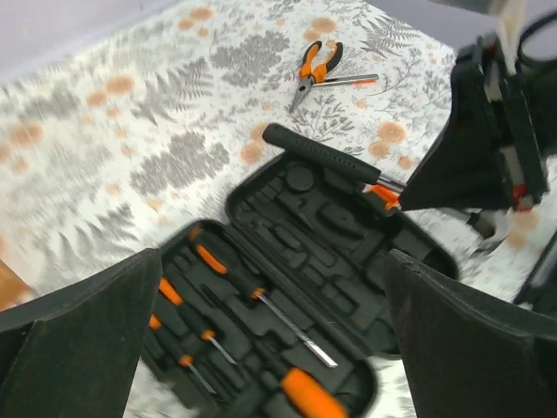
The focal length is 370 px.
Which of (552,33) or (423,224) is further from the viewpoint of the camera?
(552,33)

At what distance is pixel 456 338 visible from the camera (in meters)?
0.089

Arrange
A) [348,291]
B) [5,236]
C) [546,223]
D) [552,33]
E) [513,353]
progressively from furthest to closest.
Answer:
[552,33] > [546,223] > [5,236] > [348,291] > [513,353]

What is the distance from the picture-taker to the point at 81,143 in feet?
1.603

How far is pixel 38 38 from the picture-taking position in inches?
21.59

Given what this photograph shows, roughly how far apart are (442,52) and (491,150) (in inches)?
19.40

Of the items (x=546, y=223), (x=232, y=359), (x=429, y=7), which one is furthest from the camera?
(x=429, y=7)

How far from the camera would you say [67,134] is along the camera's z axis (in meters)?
0.495

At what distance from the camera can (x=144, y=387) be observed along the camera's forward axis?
342mm

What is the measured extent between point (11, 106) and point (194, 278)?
391mm

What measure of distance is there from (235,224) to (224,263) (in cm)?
4.7

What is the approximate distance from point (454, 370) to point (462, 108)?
0.586 feet

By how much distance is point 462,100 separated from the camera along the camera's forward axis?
21.7cm

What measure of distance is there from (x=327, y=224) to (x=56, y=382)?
1.201 feet

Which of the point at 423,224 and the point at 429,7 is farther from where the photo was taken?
the point at 429,7

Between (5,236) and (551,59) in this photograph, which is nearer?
(551,59)

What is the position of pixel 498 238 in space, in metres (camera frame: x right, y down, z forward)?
(0.176, 0.023, 0.290)

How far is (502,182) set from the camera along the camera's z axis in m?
0.228

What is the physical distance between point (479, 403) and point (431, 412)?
3.0 centimetres

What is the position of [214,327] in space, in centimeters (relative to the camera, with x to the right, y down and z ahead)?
(-6.2, 11.4, 35.1)

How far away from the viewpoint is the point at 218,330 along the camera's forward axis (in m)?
0.349

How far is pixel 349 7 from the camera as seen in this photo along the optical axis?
683 mm

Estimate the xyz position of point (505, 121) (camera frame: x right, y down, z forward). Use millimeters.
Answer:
(131, -50, 208)
